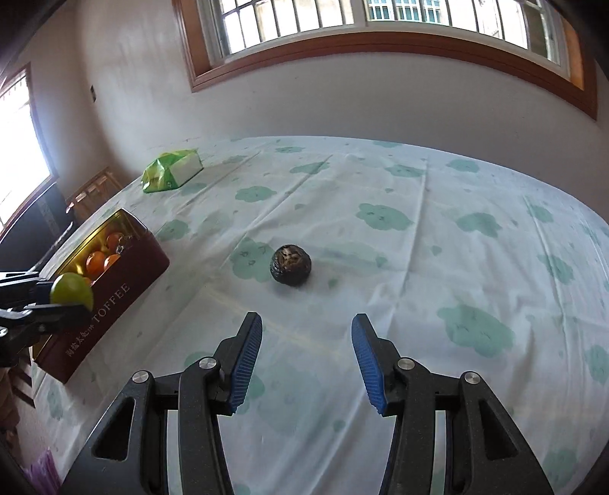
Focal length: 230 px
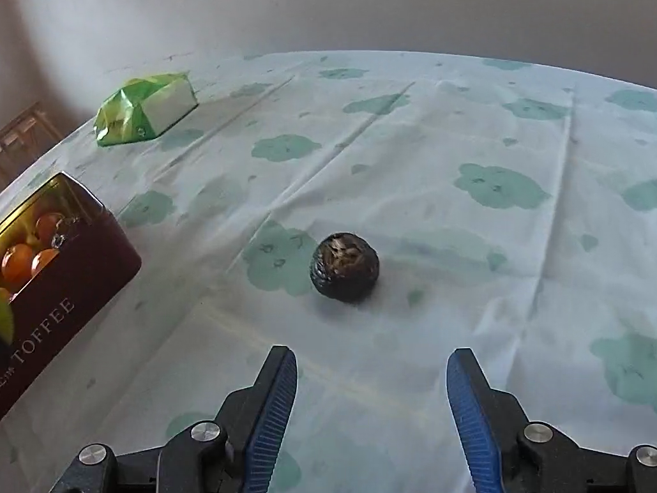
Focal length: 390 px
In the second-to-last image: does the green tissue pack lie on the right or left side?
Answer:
Left
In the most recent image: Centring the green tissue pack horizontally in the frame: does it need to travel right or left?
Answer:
Right
